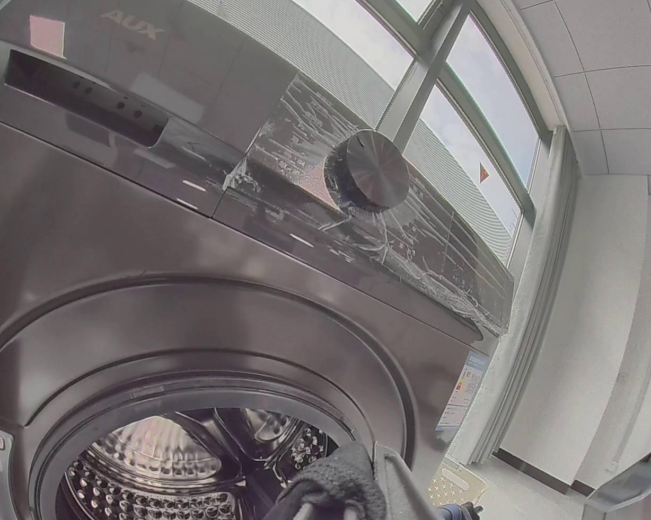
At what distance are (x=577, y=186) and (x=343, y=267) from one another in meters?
3.096

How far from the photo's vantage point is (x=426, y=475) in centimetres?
28.3

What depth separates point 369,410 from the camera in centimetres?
23.2

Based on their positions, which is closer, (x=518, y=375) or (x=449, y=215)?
(x=449, y=215)

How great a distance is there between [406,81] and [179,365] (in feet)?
4.762

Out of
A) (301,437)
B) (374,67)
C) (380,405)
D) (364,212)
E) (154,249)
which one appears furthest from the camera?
(374,67)

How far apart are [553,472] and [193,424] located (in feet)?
8.062

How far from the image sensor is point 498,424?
1.512 metres

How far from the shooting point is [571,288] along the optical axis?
1.760 m

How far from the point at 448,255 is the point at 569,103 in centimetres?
254.8

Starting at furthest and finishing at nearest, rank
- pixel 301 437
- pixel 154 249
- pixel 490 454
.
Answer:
pixel 490 454 > pixel 301 437 > pixel 154 249

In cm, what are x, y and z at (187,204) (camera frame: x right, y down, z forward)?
(-7.6, -3.2, 14.6)

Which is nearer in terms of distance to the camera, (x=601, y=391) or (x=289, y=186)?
(x=289, y=186)

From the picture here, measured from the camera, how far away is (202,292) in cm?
15.9

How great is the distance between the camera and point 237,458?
458 millimetres

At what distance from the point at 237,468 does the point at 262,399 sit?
0.451 m

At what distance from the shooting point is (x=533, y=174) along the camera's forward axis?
190.7 cm

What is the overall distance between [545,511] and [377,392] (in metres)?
1.936

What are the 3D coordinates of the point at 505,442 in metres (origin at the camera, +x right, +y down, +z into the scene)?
(1.471, 1.480, 1.640)

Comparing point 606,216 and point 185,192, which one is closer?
point 185,192

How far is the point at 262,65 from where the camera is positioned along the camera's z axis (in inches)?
6.27

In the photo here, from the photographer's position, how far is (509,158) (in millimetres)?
1606

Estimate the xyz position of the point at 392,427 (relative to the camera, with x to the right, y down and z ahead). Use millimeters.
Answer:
(67, 173, 246)
